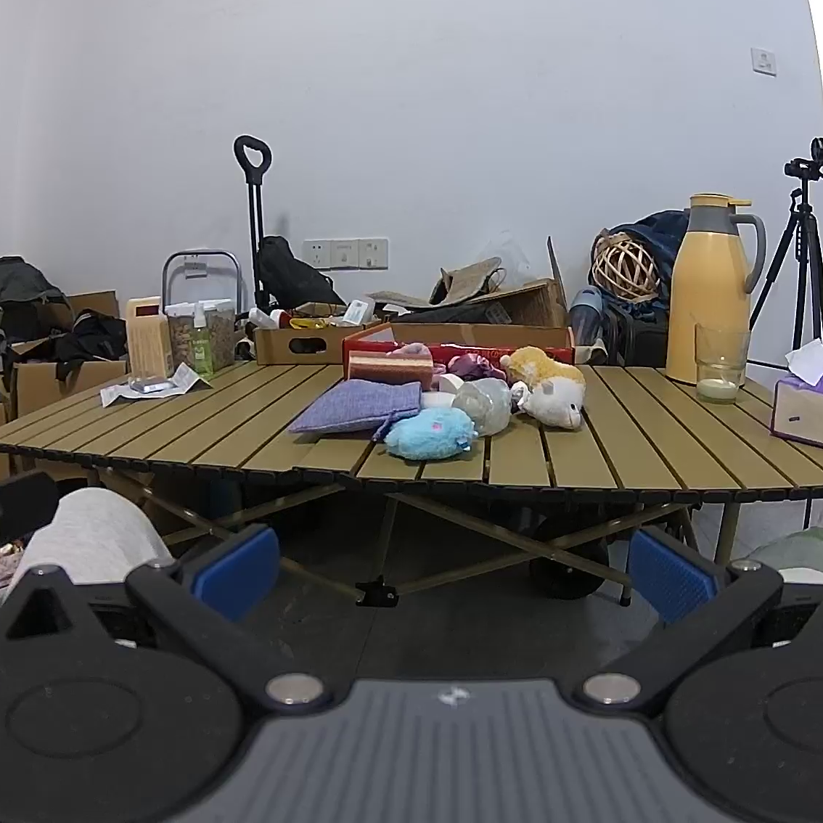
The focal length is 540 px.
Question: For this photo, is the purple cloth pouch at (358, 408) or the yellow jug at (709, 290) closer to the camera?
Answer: The purple cloth pouch sits closer.

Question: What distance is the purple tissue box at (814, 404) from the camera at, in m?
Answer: Close to 0.524 meters.

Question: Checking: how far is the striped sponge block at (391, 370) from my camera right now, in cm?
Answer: Roughly 62.2 centimeters from the viewpoint.

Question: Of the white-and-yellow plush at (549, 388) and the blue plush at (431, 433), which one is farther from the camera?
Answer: The farther one is the white-and-yellow plush.

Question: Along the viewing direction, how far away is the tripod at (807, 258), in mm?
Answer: Around 1144 millimeters.

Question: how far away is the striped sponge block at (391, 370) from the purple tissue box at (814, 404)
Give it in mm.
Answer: Somewhere around 499 millimeters.

